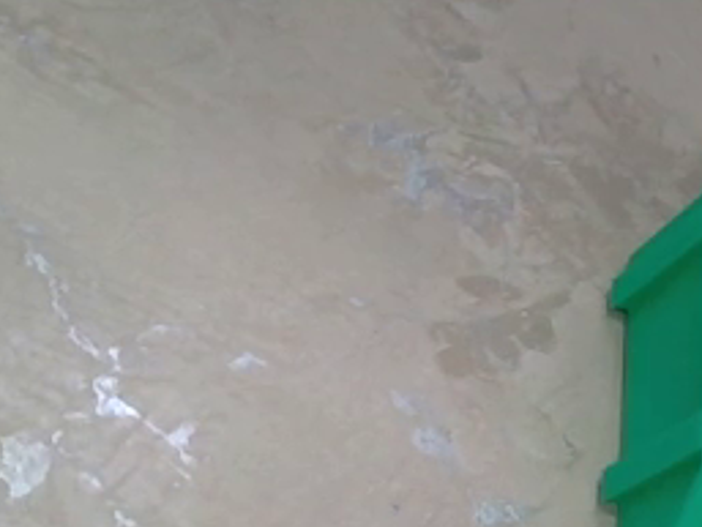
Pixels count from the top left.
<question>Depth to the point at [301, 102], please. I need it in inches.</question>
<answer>That's 17.8 in.</answer>
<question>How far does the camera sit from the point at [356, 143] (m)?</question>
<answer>The point at [356, 143] sits about 0.452 m away.</answer>
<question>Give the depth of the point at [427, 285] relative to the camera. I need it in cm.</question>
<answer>The depth is 43.1 cm.</answer>
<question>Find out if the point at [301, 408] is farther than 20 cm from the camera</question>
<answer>Yes</answer>
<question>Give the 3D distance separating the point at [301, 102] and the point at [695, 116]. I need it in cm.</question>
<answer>About 20.9 cm.</answer>
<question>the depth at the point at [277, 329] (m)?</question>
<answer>It's roughly 0.399 m from the lens.</answer>
